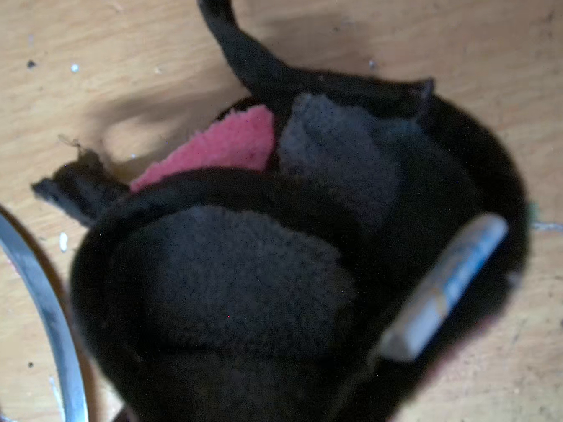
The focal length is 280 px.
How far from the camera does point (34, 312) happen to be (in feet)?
0.418

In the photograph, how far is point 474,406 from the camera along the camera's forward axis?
0.134m

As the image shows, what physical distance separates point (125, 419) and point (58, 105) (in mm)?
121

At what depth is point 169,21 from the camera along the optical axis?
108 millimetres

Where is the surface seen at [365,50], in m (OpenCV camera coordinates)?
(0.030, -0.055, 0.112)

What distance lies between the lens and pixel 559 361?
131 mm

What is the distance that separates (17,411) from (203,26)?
0.699 ft

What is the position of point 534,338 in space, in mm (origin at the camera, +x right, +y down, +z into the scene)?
(99, 48, 129)

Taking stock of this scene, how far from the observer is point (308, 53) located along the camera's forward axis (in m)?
0.111

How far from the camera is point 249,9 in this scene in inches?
4.25

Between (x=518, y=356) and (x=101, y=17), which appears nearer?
(x=101, y=17)

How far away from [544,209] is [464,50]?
0.063 metres

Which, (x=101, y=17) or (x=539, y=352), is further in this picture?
(x=539, y=352)

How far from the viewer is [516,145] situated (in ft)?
0.385

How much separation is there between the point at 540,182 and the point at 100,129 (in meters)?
0.175

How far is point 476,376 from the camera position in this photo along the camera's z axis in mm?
132

